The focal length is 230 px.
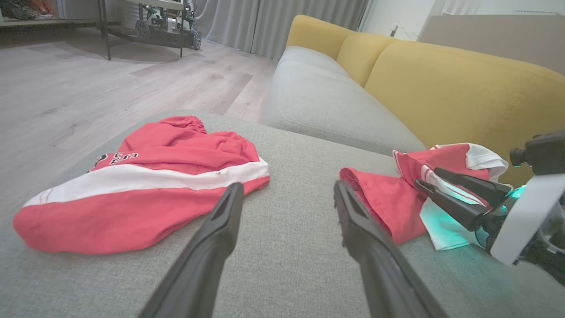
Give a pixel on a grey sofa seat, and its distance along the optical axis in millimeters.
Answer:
(324, 102), 809 millimeters

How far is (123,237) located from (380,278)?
210 millimetres

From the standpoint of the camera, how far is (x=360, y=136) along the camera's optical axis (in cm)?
69.5

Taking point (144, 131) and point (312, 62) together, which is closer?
point (144, 131)

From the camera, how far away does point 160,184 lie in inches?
9.18

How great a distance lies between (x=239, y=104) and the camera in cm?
160.0

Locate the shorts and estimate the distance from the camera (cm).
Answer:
(141,191), 22.0 cm

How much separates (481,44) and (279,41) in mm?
2927

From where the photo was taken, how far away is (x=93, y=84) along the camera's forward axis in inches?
51.60

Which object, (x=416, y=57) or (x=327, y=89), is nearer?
(x=327, y=89)

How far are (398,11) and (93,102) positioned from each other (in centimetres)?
252.5

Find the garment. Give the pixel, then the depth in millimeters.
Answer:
(380, 200), 291 millimeters

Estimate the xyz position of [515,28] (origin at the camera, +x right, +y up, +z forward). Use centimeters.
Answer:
(101.0, 57.0, 93.5)

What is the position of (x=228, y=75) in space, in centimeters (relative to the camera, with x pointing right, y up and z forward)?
(-49.8, 77.0, 215.9)

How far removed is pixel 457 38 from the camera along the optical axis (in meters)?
1.295

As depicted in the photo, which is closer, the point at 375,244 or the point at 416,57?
the point at 375,244

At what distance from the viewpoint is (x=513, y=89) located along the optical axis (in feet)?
1.957

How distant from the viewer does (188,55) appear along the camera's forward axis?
97.39 inches

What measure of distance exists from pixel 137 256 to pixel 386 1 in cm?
321.5

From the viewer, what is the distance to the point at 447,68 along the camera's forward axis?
861 mm
